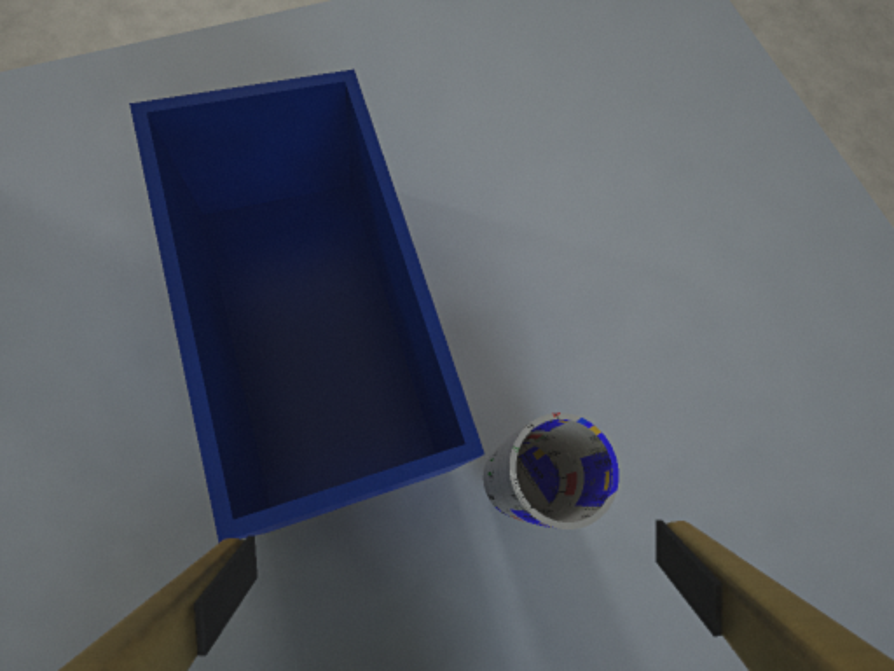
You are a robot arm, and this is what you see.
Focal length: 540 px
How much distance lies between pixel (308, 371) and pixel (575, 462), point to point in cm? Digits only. 13.0
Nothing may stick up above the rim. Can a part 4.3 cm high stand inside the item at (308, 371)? yes
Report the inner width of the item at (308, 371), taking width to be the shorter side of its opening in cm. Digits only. 7.6
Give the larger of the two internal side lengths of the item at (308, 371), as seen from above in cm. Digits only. 15.3
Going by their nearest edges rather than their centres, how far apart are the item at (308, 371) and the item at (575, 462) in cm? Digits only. 1.3
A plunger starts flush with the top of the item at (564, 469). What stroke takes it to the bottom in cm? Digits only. 5.7
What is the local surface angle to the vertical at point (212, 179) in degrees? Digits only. 0
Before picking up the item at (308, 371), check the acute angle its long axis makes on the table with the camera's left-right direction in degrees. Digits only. 72
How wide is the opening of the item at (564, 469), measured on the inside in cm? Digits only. 3.8
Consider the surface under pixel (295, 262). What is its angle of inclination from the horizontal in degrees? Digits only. 0
